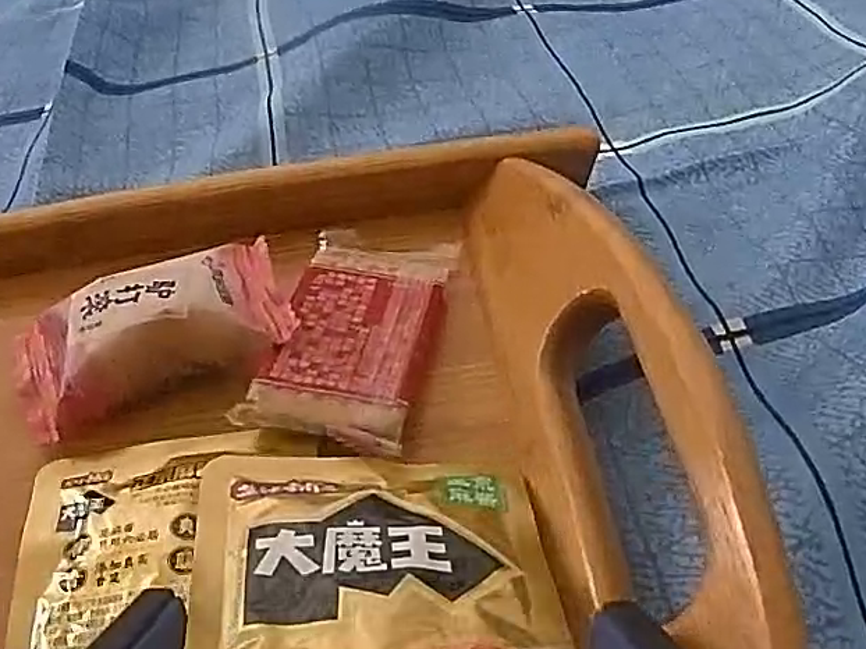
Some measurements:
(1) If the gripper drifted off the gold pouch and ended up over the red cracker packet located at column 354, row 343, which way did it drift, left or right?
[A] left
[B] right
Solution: [B] right
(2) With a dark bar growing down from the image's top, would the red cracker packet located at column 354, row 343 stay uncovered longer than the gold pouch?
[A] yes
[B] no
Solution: [B] no
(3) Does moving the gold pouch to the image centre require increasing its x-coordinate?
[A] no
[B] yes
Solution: [B] yes
